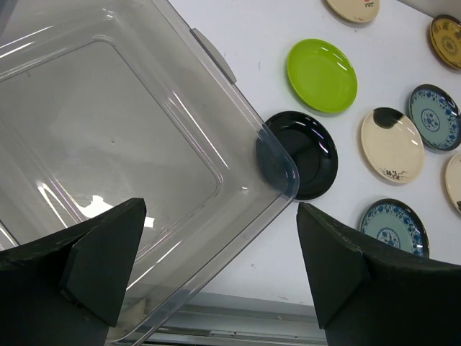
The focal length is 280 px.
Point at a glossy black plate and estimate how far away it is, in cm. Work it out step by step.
Position in the image: (307, 142)
Edge pixels: (291, 111), (324, 193)
Apparent span = √((324 - 291)² + (193 - 111)²) = 88 px
Real span ≈ 14.6 cm
Depth = focal length · real span / apparent span = 280 · 14.6 / 88 = 46.5 cm
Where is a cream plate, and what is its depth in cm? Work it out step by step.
Position in the image: (392, 147)
Edge pixels: (374, 109), (410, 181)
Apparent span = √((410 - 374)² + (181 - 109)²) = 80 px
Real span ≈ 15.4 cm
Depth = focal length · real span / apparent span = 280 · 15.4 / 80 = 53.9 cm
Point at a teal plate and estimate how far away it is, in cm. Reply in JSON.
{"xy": [390, 221], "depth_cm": 50.3}
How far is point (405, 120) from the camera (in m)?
0.567
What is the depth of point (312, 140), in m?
0.485
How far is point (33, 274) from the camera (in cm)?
6.8
